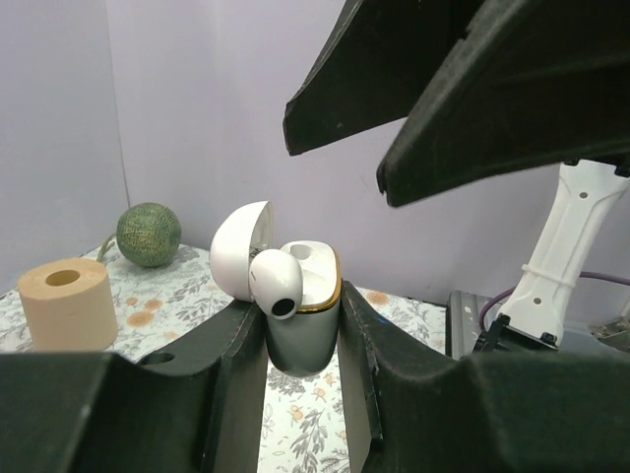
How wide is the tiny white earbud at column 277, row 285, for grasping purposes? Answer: 1.5 centimeters
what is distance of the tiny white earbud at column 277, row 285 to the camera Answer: 10.3 centimeters
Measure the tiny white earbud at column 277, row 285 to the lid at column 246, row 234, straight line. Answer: 1.6 centimeters
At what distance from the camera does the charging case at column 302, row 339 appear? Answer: 10.9 centimeters
